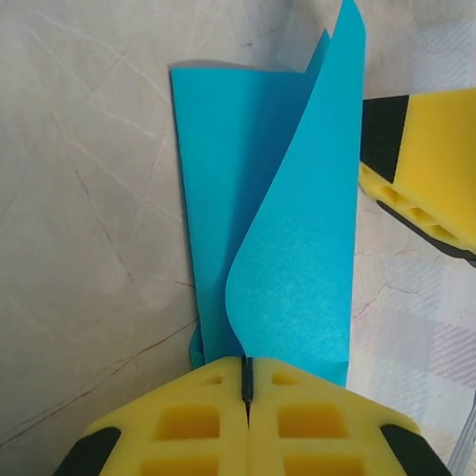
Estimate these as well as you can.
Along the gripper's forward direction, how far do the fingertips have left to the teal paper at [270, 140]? 25 millimetres
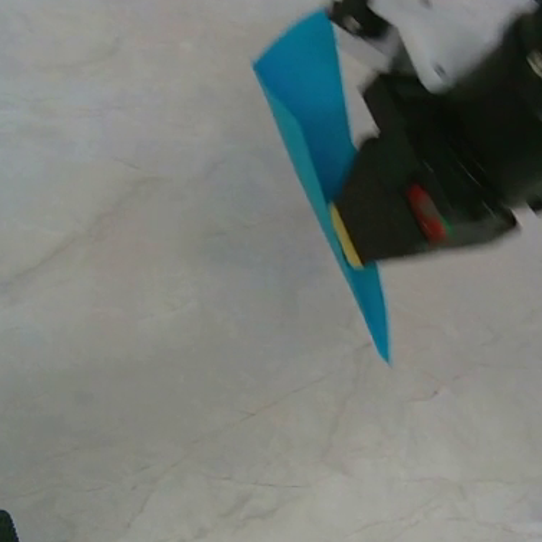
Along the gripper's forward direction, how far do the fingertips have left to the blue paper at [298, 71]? 253 millimetres
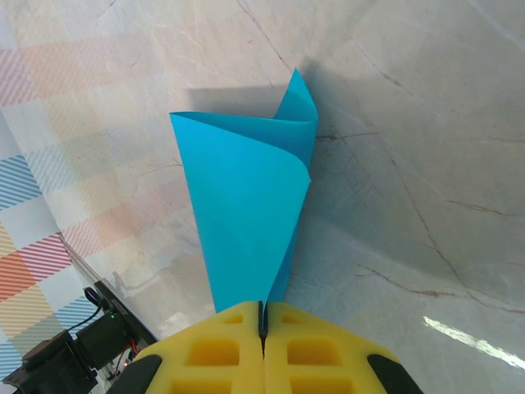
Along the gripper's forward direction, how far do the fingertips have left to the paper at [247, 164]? 33 millimetres
